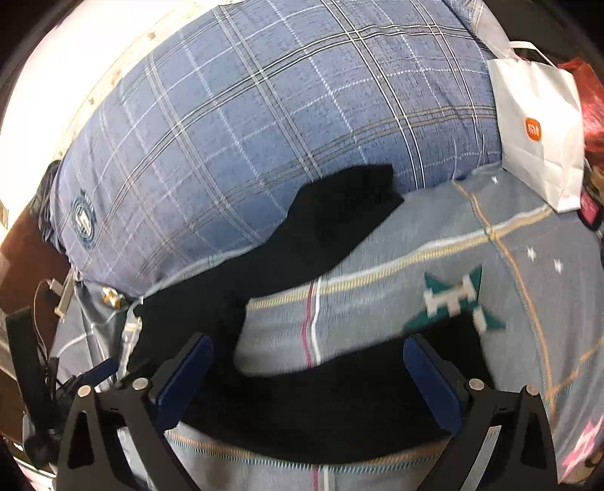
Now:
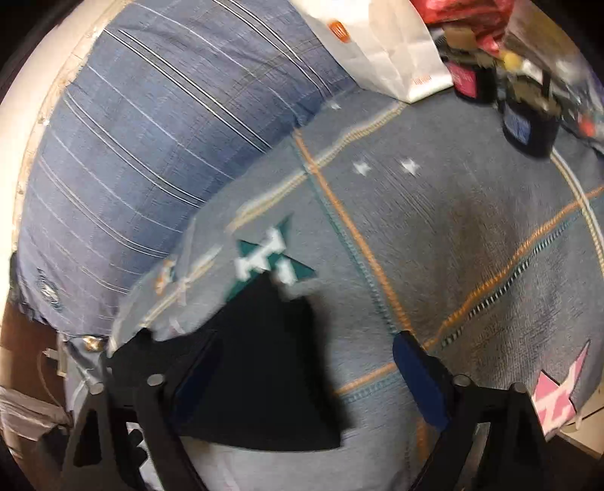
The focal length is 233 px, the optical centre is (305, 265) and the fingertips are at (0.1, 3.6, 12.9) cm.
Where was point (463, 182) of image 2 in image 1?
[585, 291]
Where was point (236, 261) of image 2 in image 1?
[424, 294]
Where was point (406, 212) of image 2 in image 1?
[557, 302]
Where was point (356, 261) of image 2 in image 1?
[532, 330]
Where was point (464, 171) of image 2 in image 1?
[588, 283]
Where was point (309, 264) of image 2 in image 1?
[499, 320]
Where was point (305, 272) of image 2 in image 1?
[496, 326]
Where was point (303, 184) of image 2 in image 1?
[486, 243]
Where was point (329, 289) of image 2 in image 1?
[513, 345]
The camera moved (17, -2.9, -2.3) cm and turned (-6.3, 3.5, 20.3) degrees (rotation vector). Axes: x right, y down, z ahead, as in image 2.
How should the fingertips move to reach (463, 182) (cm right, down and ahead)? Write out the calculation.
Same point in image 1: (585, 291)
Lens distortion: too large to triangulate
Depth ≈ 14.4 cm
Right of the camera ≈ 12.4 cm
Down from the camera ≈ -6.5 cm
From the fingertips = (right, down, depth) − fingertips = (12.4, -6.5, 14.4) − (0.1, 3.6, 12.9) = (12.3, -10.1, 1.5) cm
Is that point where the fingertips would close? no
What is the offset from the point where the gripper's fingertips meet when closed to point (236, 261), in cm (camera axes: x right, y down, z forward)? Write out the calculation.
Same point in image 1: (424, 294)
Lens distortion: large, but it mostly cancels out here
Corrected for the turn = (424, 294) rotated by (6.3, -3.5, -20.3) degrees = (405, 229)
Shift in x = 405 − 236 = 169 px
Pixels from centre = 405 − 305 = 100 px
Depth = (focal length × move right − pixels from centre × move ahead) / shift = (233 × 17 − 100 × (-2.3)) / 169 = (3961 − (-230)) / 169 = 4191 / 169 = 24.8 cm
Right of the camera ≈ -7.5 cm
Down from the camera ≈ -0.3 cm
From the fingertips = (right, down, depth) − fingertips = (-7.5, -0.3, 24.8) − (0.1, 3.6, 12.9) = (-7.6, -3.9, 11.9) cm
Is that point where the fingertips would close? no
